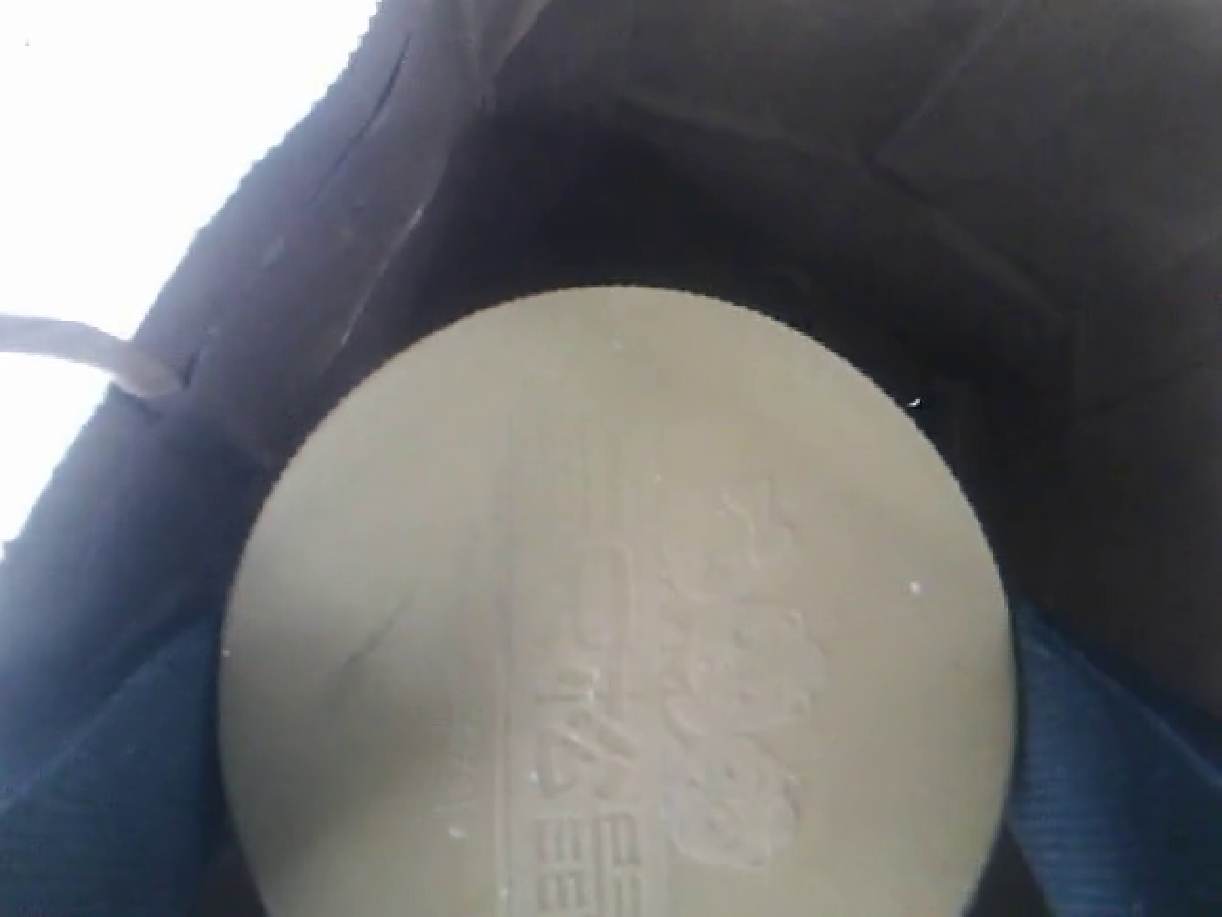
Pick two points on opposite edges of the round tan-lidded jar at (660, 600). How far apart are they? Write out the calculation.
Real size ~ 9.0 cm
Edge pixels: (230, 600), (1005, 600)
Size in the image = 1005 - 230 = 775 px
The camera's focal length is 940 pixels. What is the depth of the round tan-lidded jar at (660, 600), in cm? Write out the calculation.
Distance from the camera = focal length * real size / size in the image = 940 * 9.0 / 775 = 10.9 cm
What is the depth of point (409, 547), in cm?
11.1
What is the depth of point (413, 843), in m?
0.104
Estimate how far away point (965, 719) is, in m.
0.109
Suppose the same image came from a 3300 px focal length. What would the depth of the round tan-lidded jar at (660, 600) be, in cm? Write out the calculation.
Distance from the camera = focal length * real size / size in the image = 3300 * 9.0 / 775 = 38.3 cm
